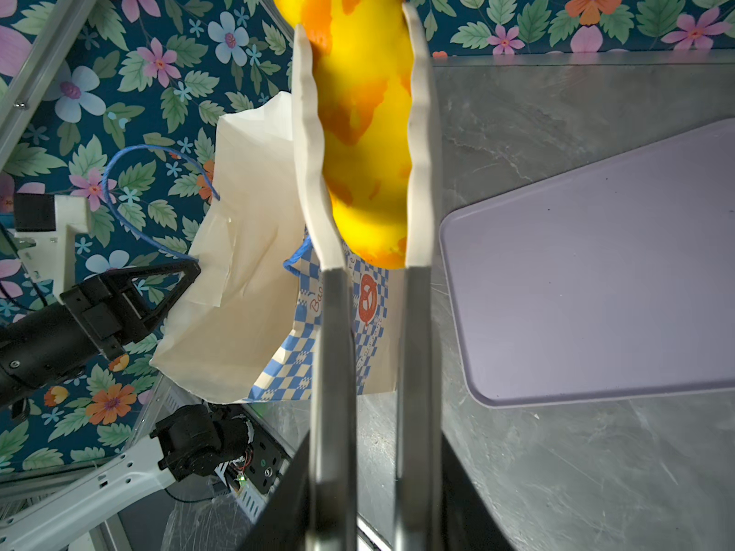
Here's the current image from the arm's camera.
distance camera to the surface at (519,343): 40 centimetres.
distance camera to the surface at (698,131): 36 centimetres.
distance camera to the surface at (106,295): 27 centimetres.
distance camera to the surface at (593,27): 44 centimetres.
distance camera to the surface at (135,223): 62 centimetres.
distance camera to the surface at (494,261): 44 centimetres.
